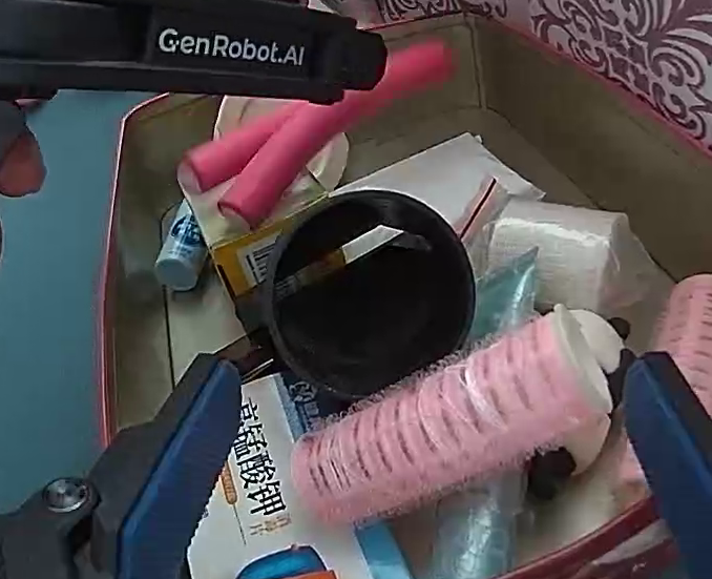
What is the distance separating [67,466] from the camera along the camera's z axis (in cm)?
22.4

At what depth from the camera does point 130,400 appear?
0.567ft

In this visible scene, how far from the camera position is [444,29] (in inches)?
11.40

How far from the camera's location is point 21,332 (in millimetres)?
281

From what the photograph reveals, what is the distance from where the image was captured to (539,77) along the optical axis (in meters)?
0.26

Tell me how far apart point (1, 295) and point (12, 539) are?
0.27 m

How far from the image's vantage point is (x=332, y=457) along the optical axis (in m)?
0.14

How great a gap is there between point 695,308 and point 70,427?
227mm

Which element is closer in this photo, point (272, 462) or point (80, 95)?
point (272, 462)

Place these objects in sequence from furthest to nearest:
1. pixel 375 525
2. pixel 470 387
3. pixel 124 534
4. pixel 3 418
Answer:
pixel 3 418, pixel 375 525, pixel 470 387, pixel 124 534

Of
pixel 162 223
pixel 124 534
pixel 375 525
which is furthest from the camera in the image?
pixel 162 223

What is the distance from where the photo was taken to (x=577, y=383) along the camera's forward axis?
123 mm

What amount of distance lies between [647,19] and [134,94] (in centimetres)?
35.5

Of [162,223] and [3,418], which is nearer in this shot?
[3,418]

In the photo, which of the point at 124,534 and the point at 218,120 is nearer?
the point at 124,534

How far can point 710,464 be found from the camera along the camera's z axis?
0.08m

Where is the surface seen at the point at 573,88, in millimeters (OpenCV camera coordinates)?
(84, -77, 232)

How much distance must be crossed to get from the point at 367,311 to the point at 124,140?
14.7 cm

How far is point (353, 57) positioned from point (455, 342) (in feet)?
0.24

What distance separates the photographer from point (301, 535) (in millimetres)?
155

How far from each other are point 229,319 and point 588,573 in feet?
0.56

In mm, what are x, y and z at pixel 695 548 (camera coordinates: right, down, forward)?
(46, 38, 77)

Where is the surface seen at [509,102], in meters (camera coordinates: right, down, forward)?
(0.073, -0.089, 0.292)
